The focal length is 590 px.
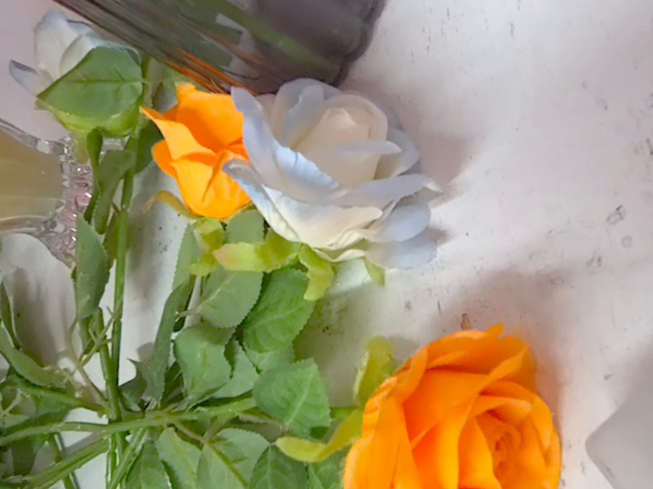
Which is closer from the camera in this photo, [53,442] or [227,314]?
[227,314]

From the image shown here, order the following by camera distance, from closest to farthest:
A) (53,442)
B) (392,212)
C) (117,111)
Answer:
1. (392,212)
2. (117,111)
3. (53,442)

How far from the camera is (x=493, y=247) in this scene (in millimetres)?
209

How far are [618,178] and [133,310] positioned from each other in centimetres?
29.1

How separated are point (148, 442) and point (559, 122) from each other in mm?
244

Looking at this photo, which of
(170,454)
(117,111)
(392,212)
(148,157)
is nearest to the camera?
(392,212)

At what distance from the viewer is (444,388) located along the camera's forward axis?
0.171 m

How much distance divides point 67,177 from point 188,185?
0.498ft

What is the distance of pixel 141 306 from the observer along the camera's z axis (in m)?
0.370

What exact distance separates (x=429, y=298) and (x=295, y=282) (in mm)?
56

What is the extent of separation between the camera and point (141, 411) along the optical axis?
326 mm

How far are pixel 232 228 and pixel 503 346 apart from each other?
0.456 feet

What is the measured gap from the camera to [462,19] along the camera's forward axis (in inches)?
8.88

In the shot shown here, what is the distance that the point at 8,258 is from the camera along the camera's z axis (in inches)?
20.11

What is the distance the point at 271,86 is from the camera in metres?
0.250

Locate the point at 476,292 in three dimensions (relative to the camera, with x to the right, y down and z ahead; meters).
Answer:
(0.056, 0.016, 0.213)

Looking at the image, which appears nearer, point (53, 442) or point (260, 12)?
point (260, 12)

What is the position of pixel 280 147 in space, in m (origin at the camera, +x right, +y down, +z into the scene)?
(-0.014, -0.031, 0.199)

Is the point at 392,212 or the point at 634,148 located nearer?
the point at 634,148

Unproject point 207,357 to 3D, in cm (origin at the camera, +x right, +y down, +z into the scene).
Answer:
(-5.2, 4.7, 27.5)

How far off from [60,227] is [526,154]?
0.308 m

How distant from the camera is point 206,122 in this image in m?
0.263

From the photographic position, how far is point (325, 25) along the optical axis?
0.237m
